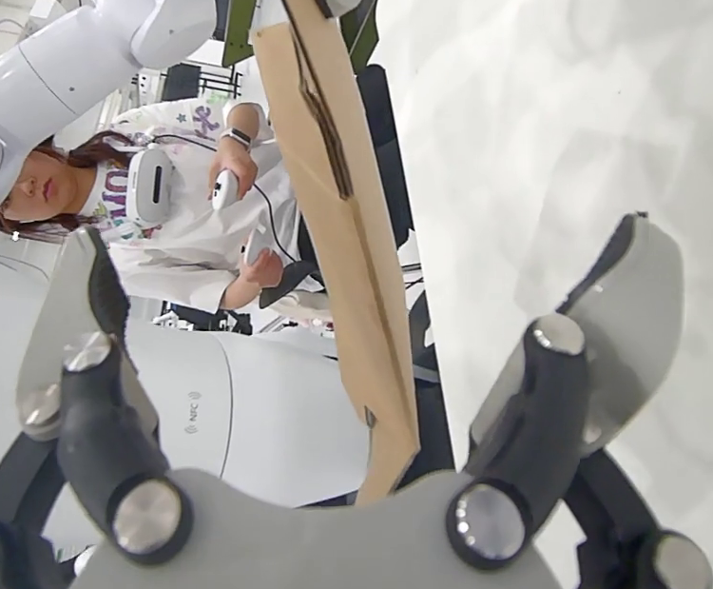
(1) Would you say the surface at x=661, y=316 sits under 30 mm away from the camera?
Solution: no
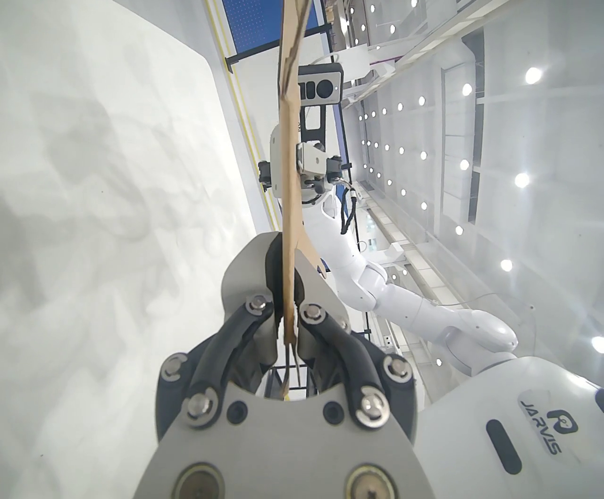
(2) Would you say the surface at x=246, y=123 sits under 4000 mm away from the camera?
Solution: yes
